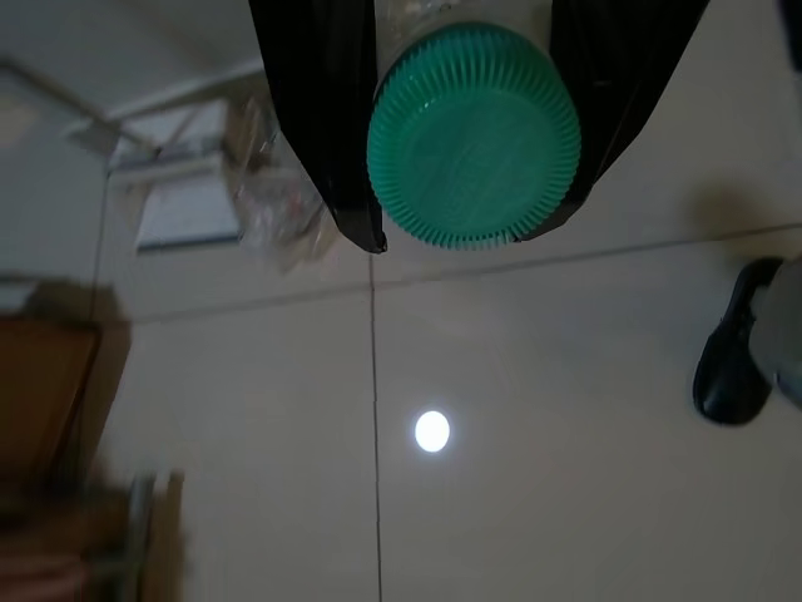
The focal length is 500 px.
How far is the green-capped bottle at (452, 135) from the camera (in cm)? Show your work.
True size ~ 2.9 cm
Endpoints: (369, 135), (580, 135)
Apparent size = 580 - 369 = 211 px
Distance from the camera = focal length * true size / apparent size = 500 * 2.9 / 211 = 6.9 cm
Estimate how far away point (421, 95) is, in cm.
6.3
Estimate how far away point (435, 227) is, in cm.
7.5
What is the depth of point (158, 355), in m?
0.816
